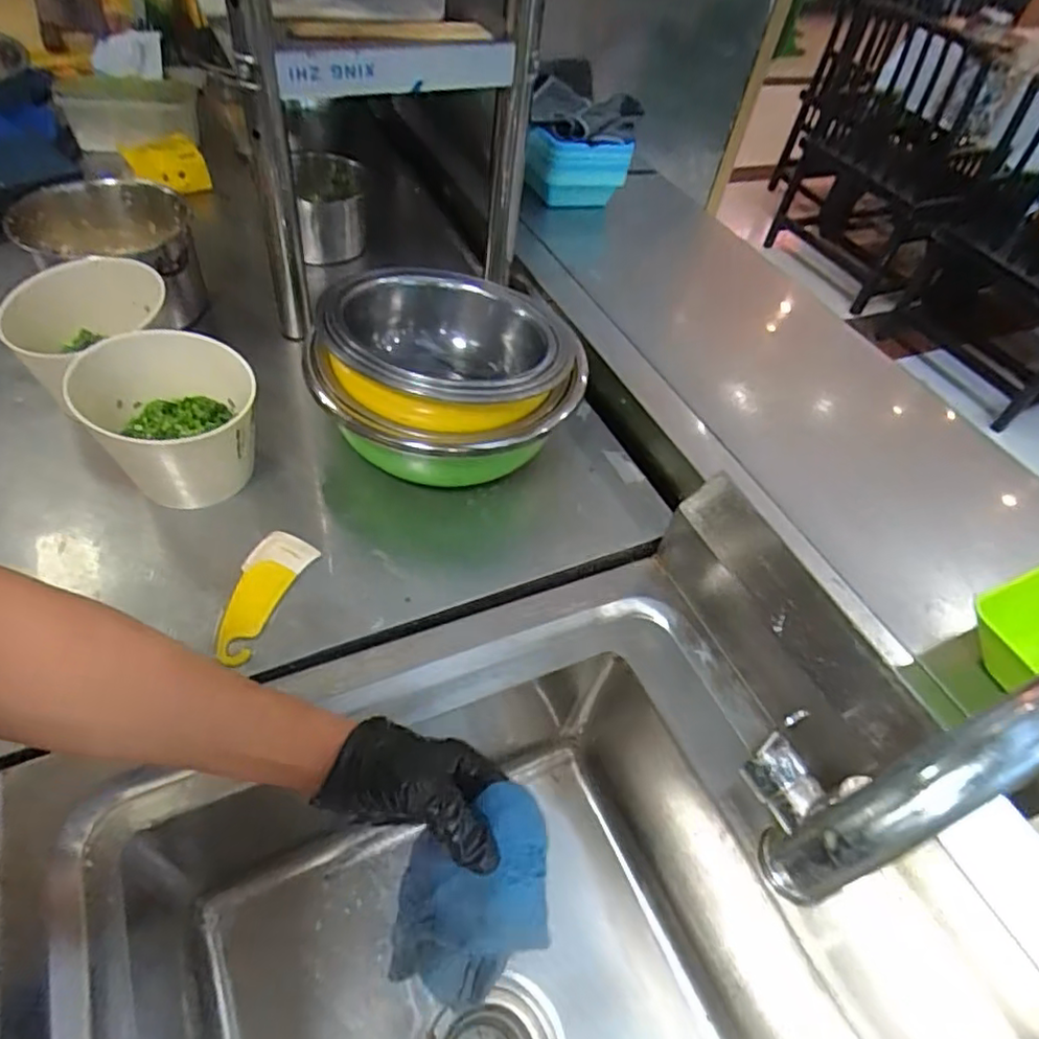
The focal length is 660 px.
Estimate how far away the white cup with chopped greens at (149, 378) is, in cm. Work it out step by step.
Edge pixels: (62, 393), (257, 393)
True size ≈ 17.4 cm
Size in pixels = 257 - 62 = 195 px
Depth = focal length · true size / size in pixels = 660 · 17.4 / 195 = 58.9 cm
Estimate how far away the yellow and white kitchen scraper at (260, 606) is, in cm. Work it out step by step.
Edge pixels: (297, 537), (214, 656)
True size ≈ 12.3 cm
Size in pixels = √((297 - 214)² + (656 - 537)²) = 145 px
Depth = focal length · true size / size in pixels = 660 · 12.3 / 145 = 56.0 cm
